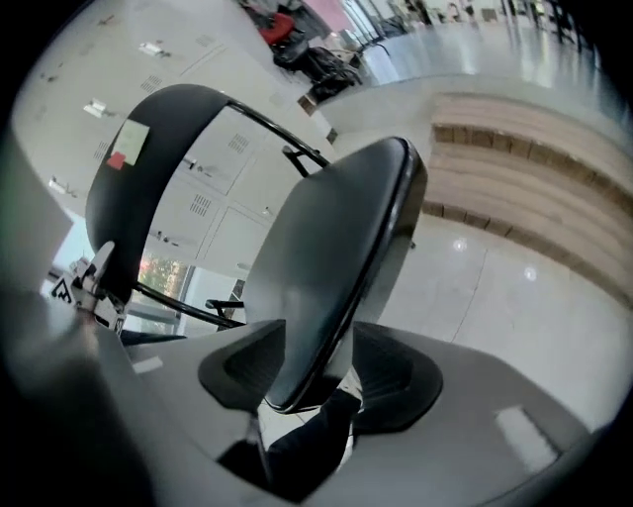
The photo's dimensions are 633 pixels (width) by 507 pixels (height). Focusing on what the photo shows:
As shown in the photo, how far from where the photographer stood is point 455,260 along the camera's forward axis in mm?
441

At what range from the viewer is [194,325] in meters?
0.925

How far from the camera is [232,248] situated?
0.609 meters

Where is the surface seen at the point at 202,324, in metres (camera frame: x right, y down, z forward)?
(-0.976, 0.611, 0.973)

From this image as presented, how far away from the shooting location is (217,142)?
421 mm

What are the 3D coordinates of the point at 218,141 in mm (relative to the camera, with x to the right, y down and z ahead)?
(-384, -410, 421)

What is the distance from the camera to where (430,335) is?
0.419m

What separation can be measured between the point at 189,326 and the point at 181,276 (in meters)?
0.451

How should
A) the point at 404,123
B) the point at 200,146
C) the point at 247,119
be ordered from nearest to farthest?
the point at 200,146, the point at 247,119, the point at 404,123

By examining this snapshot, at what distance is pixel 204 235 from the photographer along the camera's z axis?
50.6cm

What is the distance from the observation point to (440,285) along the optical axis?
1.487 feet

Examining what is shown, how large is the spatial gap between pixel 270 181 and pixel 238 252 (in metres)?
0.352

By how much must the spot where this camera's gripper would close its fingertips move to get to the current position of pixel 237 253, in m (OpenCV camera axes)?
(-0.371, -0.037, 0.527)

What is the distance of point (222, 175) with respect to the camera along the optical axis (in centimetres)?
48.1

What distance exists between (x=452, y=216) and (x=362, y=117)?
0.980 meters

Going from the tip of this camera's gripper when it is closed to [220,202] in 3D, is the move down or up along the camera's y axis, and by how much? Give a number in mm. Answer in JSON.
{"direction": "up", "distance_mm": 243}

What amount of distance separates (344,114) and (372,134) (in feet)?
0.893

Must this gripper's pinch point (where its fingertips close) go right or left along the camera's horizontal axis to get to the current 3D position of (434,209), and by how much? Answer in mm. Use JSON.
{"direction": "right", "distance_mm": 453}

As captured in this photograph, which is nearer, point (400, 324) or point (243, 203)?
point (400, 324)

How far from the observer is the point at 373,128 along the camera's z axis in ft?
3.037

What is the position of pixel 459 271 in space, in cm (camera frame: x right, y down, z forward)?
(50.4, 7.7, 42.3)

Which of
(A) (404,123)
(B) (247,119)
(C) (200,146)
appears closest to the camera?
(C) (200,146)

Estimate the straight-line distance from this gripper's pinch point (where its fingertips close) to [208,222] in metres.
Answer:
0.609

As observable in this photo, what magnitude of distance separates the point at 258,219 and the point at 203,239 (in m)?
0.253

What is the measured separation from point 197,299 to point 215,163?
3.247ft

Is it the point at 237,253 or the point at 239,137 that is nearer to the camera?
the point at 239,137
